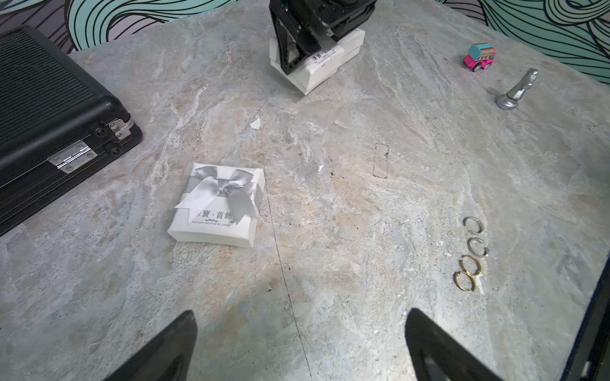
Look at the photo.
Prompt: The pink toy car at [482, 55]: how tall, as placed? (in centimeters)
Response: around 3.4 centimeters

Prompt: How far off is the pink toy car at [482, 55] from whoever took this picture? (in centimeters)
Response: around 36.8 centimeters

